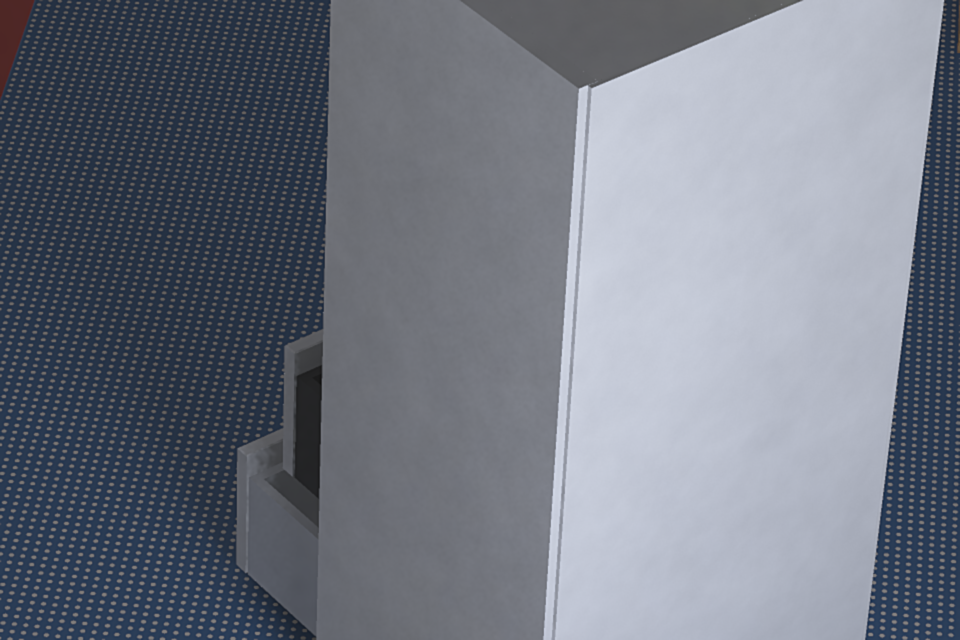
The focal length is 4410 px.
Q: Which object lies further away from the lens, point (x=257, y=478) or point (x=706, y=40)?
A: point (x=257, y=478)
Q: i need the depth for point (x=327, y=560)
Give it in metres.
A: 3.17
Q: What's the z-distance of point (x=837, y=21) from the camera? Give it in metres.
A: 2.81
Q: What's the depth of point (x=495, y=597) in this frame? Give it in metres.
A: 2.99
Q: Depth reading at point (x=917, y=87)? Give it in metres.
A: 2.90
Q: Estimate the camera's range to point (x=390, y=169). Give it in metres.
A: 2.90
Q: What is the distance between point (x=327, y=560) and point (x=495, y=597), measured point to point? Give it in metres.
A: 0.21
